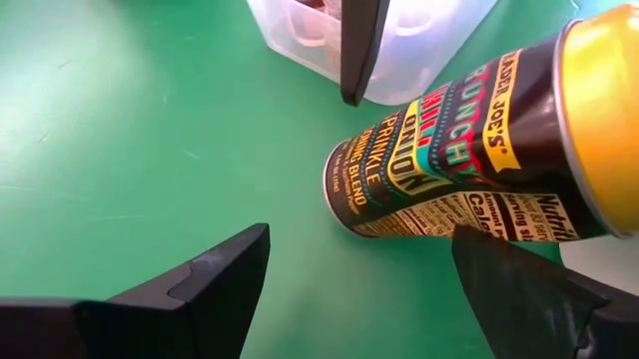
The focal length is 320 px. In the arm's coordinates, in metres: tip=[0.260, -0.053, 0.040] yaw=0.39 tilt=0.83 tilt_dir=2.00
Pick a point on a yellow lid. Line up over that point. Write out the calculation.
Yellow lid: pixel (607, 115)
Going straight down, the gripper lands at: (348, 272)
Offset right in the picture ≈ 0.045 m
Offset up in the picture ≈ 0.005 m
Picture right, in the arm's axes = (cos(yaw), sin(yaw)) = (cos(0.39), sin(0.39)) = (0.925, 0.380)
Picture up, in the arm's axes = (-sin(yaw), cos(yaw)) = (-0.380, 0.925)
Move = offset right · picture right + offset up · picture up = 0.045 · (0.925, 0.380) + 0.005 · (-0.380, 0.925) = (0.040, 0.022) m
Target = tip + move = (0.260, -0.053) + (0.040, 0.022) = (0.300, -0.031) m
Distance to move = √(0.040² + 0.022²) = 0.046 m
Lined up already (within 0.02 m)? 0.046 ≥ 0.02, so no
